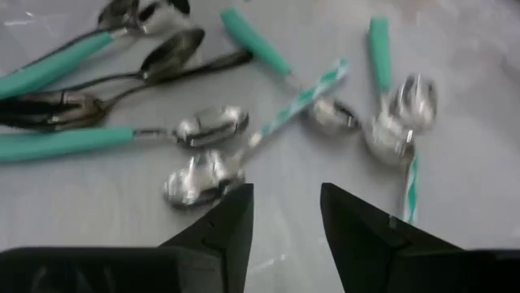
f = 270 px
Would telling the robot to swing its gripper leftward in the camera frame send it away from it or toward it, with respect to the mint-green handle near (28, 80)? toward it
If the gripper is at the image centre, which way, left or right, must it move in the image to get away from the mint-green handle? right
